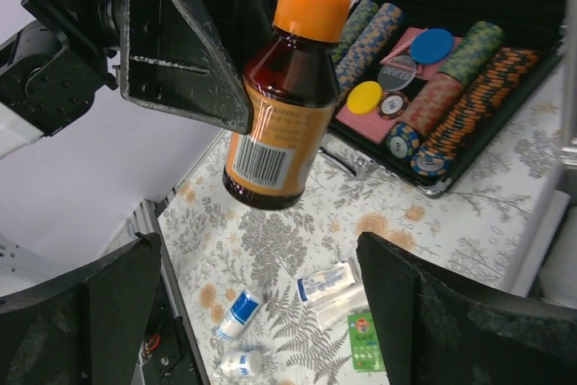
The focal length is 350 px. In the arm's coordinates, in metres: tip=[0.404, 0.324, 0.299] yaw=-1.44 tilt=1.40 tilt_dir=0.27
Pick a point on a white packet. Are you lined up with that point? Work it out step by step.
White packet: pixel (332, 280)
Spot straight below the gripper: (448, 315)
Offset right in the picture ≈ -0.121 m
Offset up in the picture ≈ 0.054 m
Picture right, in the arm's axes = (cos(yaw), sin(yaw)) = (cos(-1.44), sin(-1.44)) = (0.130, -0.991)
Picture up, in the arm's axes = (-sin(yaw), cos(yaw)) = (0.991, 0.130)
Move = offset right * picture right + offset up * picture up = -0.121 * (0.130, -0.991) + 0.054 * (0.991, 0.130) = (0.038, 0.127) m
Goal = tip + move = (0.404, 0.324) + (0.038, 0.127) = (0.442, 0.451) m
Length of the move = sqrt(0.038^2 + 0.127^2) = 0.133 m
Lined up (within 0.02 m)? 0.133 >= 0.02, so no
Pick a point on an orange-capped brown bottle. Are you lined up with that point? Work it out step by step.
Orange-capped brown bottle: pixel (289, 74)
Spot straight below the gripper: (448, 315)
Offset right in the picture ≈ 0.034 m (measured in the arm's xy plane; from this camera angle, the point appears left of the landing spot)
Offset up in the picture ≈ 0.055 m
Picture right, in the arm's axes = (cos(yaw), sin(yaw)) = (cos(-1.44), sin(-1.44)) = (0.130, -0.991)
Picture up, in the arm's axes = (-sin(yaw), cos(yaw)) = (0.991, 0.130)
Move = offset right * picture right + offset up * picture up = 0.034 * (0.130, -0.991) + 0.055 * (0.991, 0.130) = (0.059, -0.027) m
Goal = tip + move = (0.404, 0.324) + (0.059, -0.027) = (0.463, 0.297) m
Length of the move = sqrt(0.059^2 + (-0.027)^2) = 0.065 m
Lined up (within 0.02 m)? 0.065 >= 0.02, so no
